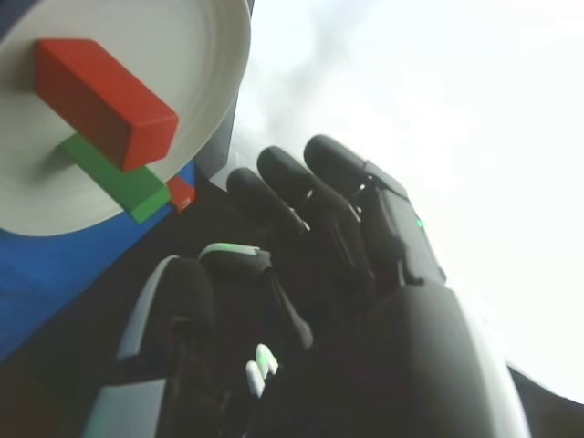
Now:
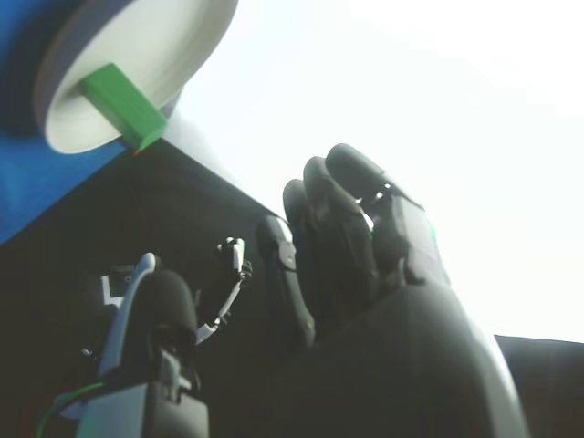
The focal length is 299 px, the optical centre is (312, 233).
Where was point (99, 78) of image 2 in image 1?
[80, 142]
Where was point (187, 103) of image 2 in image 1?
[242, 145]
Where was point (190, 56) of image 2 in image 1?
[214, 94]
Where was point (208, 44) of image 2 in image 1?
[232, 76]
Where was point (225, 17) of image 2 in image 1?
[242, 36]
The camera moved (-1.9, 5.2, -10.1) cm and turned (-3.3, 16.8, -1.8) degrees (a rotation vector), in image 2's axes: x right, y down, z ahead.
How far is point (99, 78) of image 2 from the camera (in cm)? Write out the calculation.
In image 1: (80, 142)
Lens distortion: small
Without the rotation = (80, 142) rotated by (3.3, -16.8, 1.8) degrees = (-114, 73)
Parallax in x = -114 - 99 = -213 px
Pixels from centre = -114 - 312 = -426 px
Depth = (focal length * move right - pixels from centre * move ahead) / parallax = (299 * (-1.9) - (-426) * (-10.1)) / (-213) = (-568.1 - 4302.6) / (-213) = -4870.7 / (-213) = 22.9 cm
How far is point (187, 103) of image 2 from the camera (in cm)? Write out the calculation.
In image 1: (242, 145)
Lens distortion: small
Without the rotation = (242, 145) rotated by (3.3, -16.8, 1.8) degrees = (141, 110)
Parallax in x = 141 - 187 = -46 px
Pixels from centre = 141 - 312 = -171 px
Depth = (focal length * move right - pixels from centre * move ahead) / parallax = (299 * (-1.9) - (-171) * (-10.1)) / (-46) = (-568.1 - 1727.1) / (-46) = -2295.2 / (-46) = 49.9 cm
